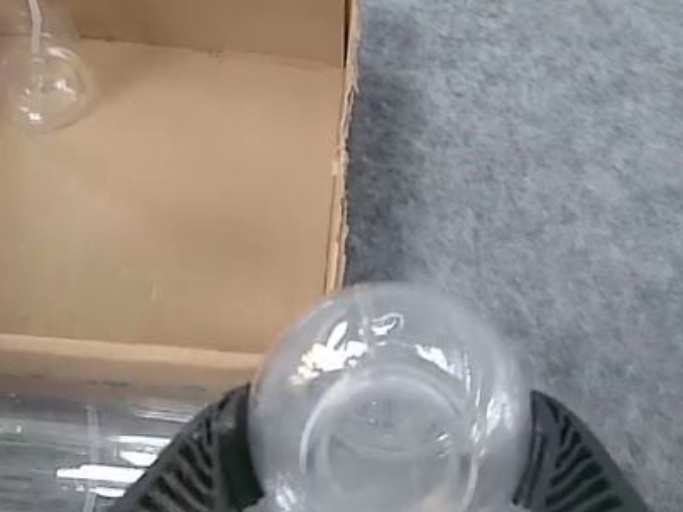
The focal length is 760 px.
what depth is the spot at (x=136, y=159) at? About 33.5 centimeters
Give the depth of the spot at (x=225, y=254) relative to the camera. About 31.7 centimeters
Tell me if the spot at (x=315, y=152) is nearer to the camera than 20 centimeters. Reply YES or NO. NO
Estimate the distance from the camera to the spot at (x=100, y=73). About 35.2 centimeters
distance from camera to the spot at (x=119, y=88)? About 35.0 centimeters
